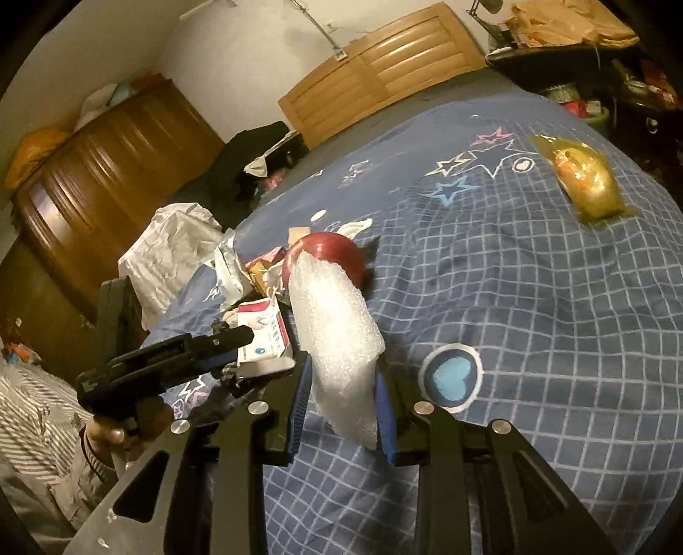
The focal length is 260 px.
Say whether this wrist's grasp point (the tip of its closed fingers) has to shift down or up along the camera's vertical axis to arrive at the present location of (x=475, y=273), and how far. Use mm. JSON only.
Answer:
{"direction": "up", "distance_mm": 48}

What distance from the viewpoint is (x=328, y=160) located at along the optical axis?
1.051 m

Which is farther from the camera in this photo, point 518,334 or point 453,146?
point 453,146

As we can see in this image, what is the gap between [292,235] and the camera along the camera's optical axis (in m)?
0.318

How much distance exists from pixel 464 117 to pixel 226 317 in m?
0.606

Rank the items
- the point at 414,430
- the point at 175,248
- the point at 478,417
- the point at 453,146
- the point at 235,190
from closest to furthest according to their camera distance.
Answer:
the point at 414,430 → the point at 478,417 → the point at 453,146 → the point at 175,248 → the point at 235,190

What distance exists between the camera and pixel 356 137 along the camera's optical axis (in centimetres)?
108.4

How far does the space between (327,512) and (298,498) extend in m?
0.025

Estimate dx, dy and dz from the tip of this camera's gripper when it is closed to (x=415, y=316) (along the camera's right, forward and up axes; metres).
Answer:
(0.051, 0.045, 0.020)

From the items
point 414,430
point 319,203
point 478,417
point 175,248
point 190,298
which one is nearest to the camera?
point 414,430

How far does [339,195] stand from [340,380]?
0.492 metres

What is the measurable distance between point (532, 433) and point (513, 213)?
0.167m

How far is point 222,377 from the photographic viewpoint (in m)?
0.241

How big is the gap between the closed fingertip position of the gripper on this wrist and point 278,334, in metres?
0.135

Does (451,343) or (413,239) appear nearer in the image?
(451,343)

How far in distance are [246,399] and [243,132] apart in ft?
7.684

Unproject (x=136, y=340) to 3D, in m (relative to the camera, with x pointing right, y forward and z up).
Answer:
(-0.193, 0.191, -0.046)

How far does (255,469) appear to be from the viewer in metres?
0.052

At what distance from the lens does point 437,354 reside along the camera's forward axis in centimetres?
13.5

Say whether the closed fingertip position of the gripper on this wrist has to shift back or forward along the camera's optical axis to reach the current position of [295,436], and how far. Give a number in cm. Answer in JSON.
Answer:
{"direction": "back", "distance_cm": 5.6}

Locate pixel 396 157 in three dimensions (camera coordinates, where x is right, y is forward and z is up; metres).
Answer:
(0.116, 0.488, 0.279)

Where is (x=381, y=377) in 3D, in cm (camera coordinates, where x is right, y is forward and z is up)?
(1.6, 9.6, -3.3)

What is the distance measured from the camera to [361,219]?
1.204ft

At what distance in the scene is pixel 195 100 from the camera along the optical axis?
1773 mm

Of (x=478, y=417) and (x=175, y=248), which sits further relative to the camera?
(x=175, y=248)

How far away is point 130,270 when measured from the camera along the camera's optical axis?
115.7 cm
